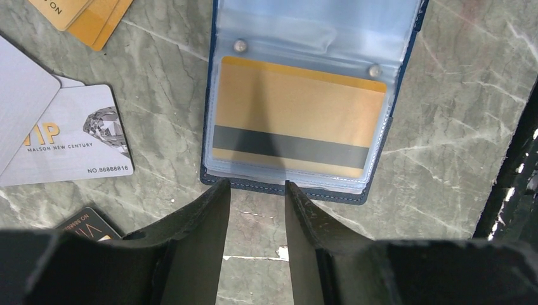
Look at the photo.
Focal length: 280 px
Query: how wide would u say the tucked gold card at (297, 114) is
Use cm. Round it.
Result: around 5 cm
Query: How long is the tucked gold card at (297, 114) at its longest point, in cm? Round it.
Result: around 9 cm
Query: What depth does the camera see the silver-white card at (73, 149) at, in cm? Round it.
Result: around 16 cm
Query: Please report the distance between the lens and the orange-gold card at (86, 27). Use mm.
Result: around 135 mm
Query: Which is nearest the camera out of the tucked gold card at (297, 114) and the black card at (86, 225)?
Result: the tucked gold card
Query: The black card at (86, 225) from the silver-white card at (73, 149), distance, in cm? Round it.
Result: around 5 cm
